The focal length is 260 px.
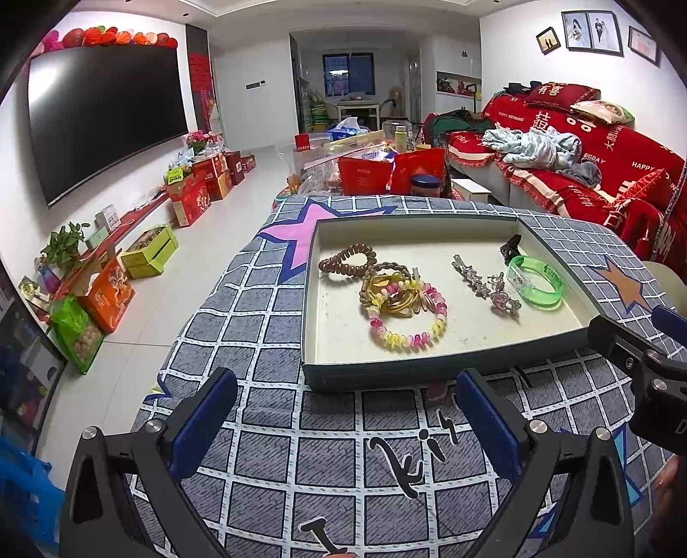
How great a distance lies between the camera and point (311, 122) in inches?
182.14

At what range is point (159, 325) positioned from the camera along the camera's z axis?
1012mm

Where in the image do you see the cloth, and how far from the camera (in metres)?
(266,429), 0.161 metres

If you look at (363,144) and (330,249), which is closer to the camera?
(330,249)

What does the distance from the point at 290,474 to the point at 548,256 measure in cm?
35.2

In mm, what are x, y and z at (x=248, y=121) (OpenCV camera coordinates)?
(-1667, -2947, 3599)

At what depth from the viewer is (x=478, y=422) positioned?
82mm

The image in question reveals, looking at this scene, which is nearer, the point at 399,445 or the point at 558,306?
the point at 399,445

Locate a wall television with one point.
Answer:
(107, 115)

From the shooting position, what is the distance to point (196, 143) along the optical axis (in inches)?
86.69

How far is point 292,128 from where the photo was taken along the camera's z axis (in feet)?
12.677

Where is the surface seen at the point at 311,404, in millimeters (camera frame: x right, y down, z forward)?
(-25, 79, 176)

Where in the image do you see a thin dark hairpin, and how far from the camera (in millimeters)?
[524, 378], 173 millimeters

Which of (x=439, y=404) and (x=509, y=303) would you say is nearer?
(x=439, y=404)

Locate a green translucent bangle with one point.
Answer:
(536, 283)

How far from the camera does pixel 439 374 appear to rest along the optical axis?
0.574ft

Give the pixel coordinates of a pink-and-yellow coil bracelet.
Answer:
(408, 317)

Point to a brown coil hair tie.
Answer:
(347, 257)

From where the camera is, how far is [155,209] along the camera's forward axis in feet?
5.051

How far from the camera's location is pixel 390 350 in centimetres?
20.7

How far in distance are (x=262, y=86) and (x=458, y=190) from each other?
12.818 feet

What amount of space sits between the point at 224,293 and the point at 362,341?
16.1 centimetres

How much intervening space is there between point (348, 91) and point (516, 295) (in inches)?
228.59
